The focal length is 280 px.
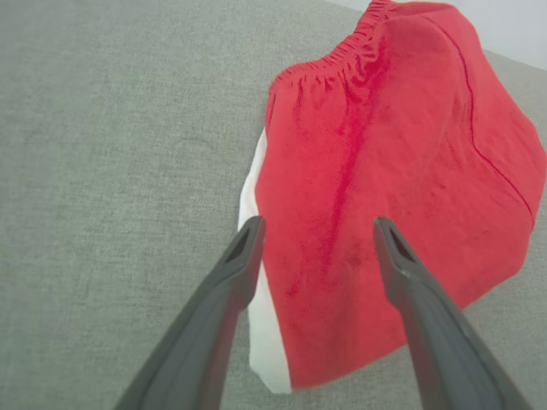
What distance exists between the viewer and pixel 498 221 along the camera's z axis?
6.08 inches

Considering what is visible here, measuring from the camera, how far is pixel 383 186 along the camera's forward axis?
149 mm

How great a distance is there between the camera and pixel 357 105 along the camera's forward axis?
175 millimetres

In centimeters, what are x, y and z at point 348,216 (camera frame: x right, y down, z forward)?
(4.2, 0.6, 15.1)

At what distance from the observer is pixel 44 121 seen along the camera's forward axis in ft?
0.57

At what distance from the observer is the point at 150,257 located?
0.15m

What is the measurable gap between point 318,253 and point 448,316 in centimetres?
9.2

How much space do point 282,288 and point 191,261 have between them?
50mm

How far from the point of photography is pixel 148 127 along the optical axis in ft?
0.59

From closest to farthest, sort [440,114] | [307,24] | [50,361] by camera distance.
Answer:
[50,361] → [440,114] → [307,24]

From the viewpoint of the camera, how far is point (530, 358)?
16.2 cm

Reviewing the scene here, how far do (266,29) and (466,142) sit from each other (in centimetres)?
19.7

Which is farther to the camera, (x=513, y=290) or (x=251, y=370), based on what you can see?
(x=513, y=290)

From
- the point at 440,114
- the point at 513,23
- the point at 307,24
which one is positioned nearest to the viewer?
the point at 440,114

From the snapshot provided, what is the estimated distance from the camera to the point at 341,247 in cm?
15.0

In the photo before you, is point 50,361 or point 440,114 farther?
point 440,114

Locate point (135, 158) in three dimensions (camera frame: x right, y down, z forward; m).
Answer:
(-0.079, -0.027, 0.171)

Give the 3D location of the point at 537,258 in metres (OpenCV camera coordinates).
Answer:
(0.214, 0.044, 0.195)

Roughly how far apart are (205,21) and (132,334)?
0.790 feet

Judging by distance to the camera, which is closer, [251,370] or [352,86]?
[251,370]

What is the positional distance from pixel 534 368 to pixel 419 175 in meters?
0.16

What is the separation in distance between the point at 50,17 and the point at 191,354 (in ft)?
0.88

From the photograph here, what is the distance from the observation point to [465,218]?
0.499 feet
